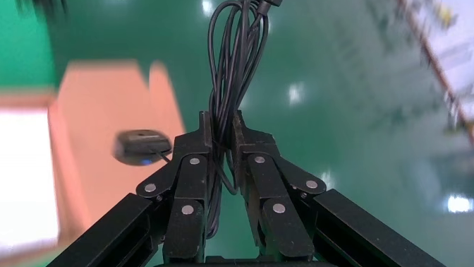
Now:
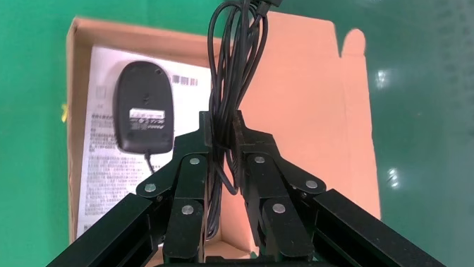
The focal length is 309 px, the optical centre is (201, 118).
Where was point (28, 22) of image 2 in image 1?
out of view
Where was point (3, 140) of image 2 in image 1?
out of view
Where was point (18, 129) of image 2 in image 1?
out of view
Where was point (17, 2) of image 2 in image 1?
out of view
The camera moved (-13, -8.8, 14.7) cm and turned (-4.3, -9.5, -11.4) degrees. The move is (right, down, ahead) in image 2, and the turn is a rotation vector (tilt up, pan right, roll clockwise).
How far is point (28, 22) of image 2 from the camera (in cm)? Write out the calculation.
In image 1: out of view, so can't triangulate
Depth by eye ≈ 29.6 cm
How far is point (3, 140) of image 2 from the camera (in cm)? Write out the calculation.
In image 1: out of view, so can't triangulate
Depth by eye ≈ 27.1 cm
